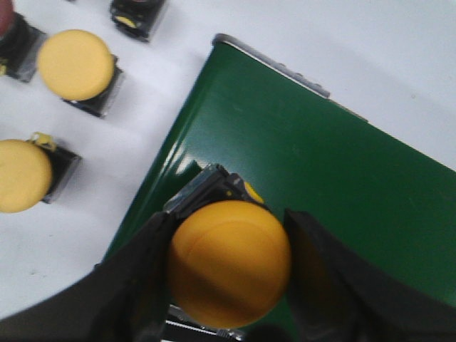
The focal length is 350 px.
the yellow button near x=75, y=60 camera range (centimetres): 18.8
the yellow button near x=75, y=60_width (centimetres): 3.7
